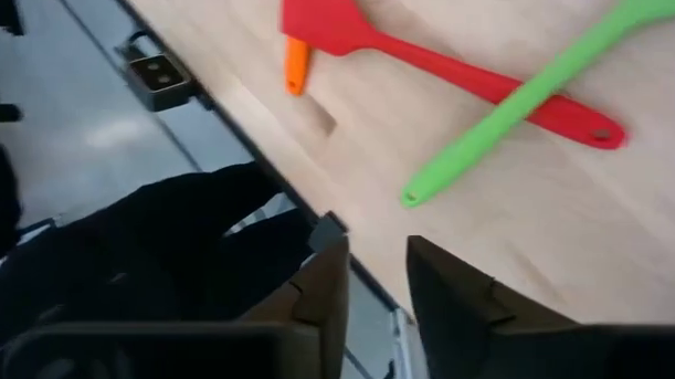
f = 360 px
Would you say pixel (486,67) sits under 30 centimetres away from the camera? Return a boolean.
True
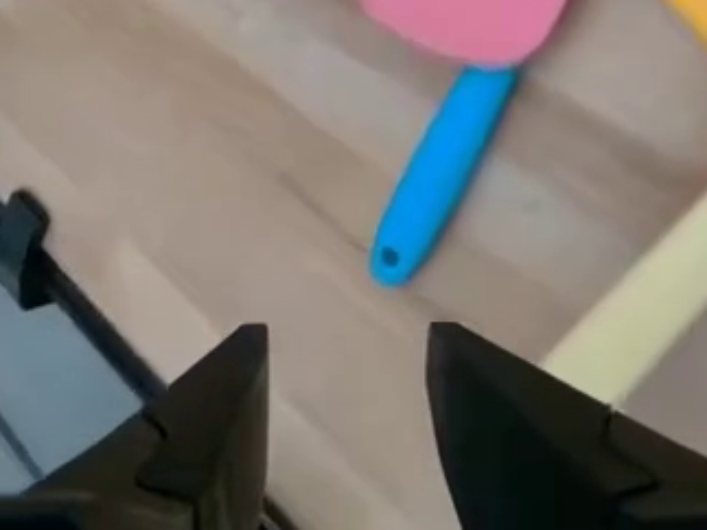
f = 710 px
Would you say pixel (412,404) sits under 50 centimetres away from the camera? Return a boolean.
True
